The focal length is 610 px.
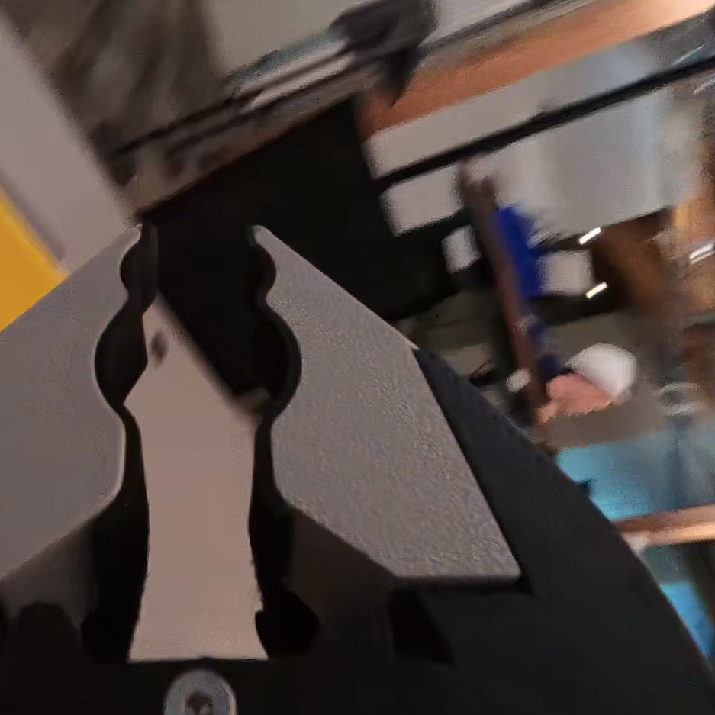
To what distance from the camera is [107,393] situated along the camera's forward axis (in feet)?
0.282

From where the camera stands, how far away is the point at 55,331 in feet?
0.297

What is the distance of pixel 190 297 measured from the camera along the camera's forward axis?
93.4cm

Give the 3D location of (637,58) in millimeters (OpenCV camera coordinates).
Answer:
(1863, -2101, 4621)

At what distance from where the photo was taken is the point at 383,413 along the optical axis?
0.088 m

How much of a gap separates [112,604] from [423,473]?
0.441 m

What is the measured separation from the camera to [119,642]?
47.1 cm

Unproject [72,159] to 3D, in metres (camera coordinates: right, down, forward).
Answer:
(-0.295, -0.206, 0.573)

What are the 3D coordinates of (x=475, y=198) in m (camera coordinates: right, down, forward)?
(0.412, -0.608, 2.410)

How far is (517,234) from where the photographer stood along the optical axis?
7.601 feet

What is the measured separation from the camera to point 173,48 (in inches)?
122.00

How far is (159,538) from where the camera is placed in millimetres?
645

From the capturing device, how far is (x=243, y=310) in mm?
1001

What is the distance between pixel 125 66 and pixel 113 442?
2.856 meters
